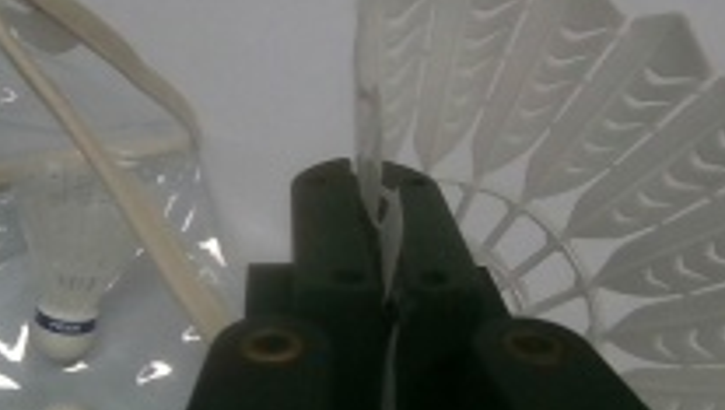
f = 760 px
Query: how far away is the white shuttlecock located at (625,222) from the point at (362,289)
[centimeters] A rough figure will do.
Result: 11
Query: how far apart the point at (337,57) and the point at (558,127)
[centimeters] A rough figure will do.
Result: 27
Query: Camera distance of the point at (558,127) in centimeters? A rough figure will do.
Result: 17
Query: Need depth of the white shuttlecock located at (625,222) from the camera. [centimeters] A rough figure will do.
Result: 17
